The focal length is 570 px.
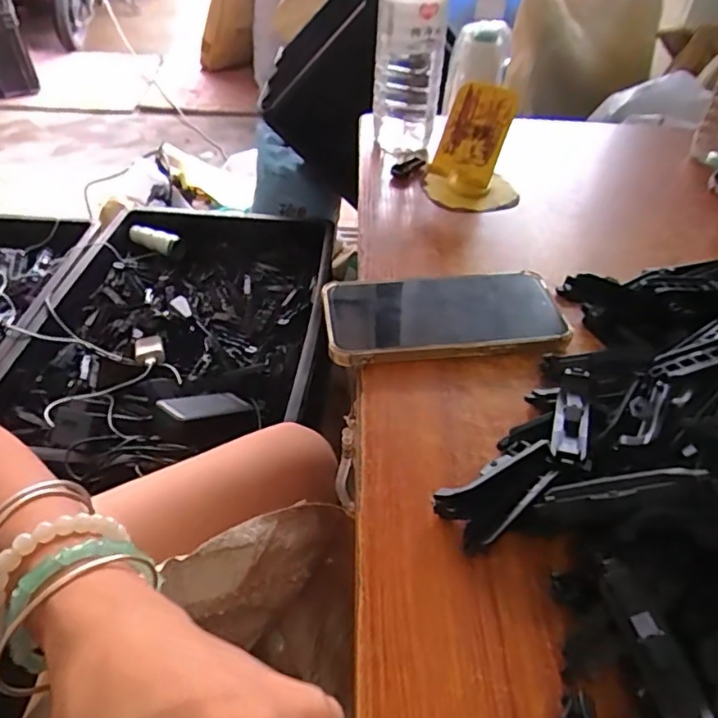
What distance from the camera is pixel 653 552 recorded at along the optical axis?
0.256 metres

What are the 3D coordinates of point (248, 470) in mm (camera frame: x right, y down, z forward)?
(-89, 90, 461)

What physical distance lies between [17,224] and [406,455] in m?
1.030

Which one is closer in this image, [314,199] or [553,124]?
[553,124]

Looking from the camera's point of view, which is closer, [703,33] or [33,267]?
[33,267]

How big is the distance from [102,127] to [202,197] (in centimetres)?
125.3

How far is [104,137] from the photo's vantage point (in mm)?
2243

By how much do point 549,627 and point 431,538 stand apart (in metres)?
0.066

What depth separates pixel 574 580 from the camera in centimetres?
26.3

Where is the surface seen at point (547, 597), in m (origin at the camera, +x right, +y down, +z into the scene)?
(0.089, 0.113, 0.269)

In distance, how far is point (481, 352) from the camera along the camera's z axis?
38.7 cm

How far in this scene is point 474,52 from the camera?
58.8 cm

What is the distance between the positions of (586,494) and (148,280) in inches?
35.89

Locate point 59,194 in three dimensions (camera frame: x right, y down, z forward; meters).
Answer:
(-0.995, -0.546, 1.893)

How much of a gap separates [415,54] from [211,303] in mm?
565

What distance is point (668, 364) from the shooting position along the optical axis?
31.9 centimetres

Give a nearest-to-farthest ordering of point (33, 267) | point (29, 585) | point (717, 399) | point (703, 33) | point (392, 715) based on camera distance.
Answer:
point (29, 585) < point (392, 715) < point (717, 399) < point (33, 267) < point (703, 33)

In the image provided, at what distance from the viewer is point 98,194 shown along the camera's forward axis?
1356mm

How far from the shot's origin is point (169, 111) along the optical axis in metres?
2.303

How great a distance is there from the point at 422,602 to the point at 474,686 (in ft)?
0.134

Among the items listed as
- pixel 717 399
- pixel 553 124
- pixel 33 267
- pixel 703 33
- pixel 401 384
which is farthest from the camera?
pixel 703 33

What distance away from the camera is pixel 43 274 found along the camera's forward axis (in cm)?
102.0

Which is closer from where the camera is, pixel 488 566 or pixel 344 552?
pixel 488 566
